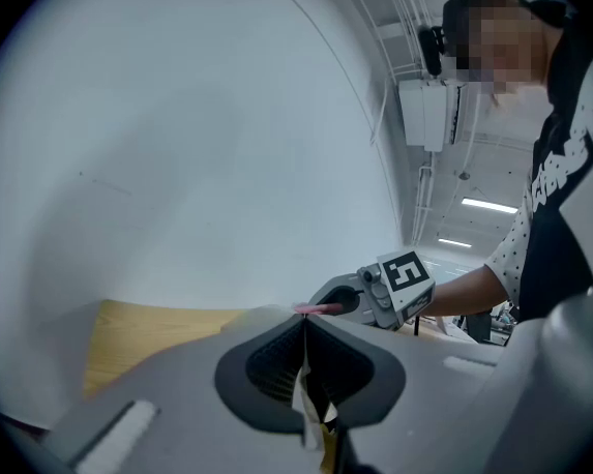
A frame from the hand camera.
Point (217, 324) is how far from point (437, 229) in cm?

562.4 centimetres.

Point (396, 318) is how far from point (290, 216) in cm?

50.4 centimetres.

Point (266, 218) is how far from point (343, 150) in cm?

63.0 centimetres.

